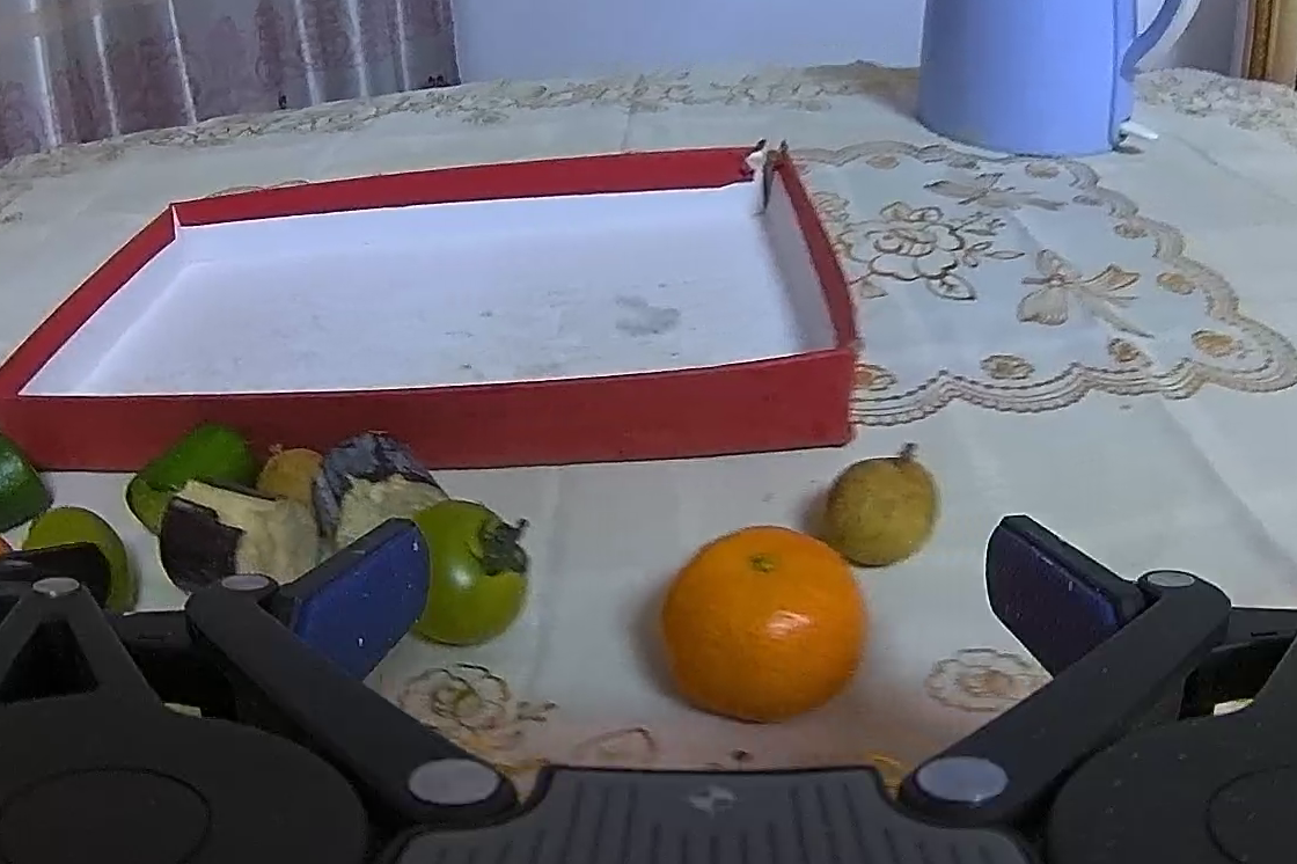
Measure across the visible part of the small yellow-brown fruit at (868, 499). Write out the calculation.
Actual size ≈ 2.9 cm
Edges: (849, 465), (905, 561)
Apparent size = √((905 − 849)² + (561 − 465)²) = 111 px
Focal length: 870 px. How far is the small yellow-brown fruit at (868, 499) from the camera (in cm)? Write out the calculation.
Depth = focal length × actual size / apparent size = 870 × 2.9 / 111 = 22.7 cm
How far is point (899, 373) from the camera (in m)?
0.299
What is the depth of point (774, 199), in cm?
39.9
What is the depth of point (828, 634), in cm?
16.3
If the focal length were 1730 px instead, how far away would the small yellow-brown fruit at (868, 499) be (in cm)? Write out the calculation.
Depth = focal length × actual size / apparent size = 1730 × 2.9 / 111 = 45.2 cm
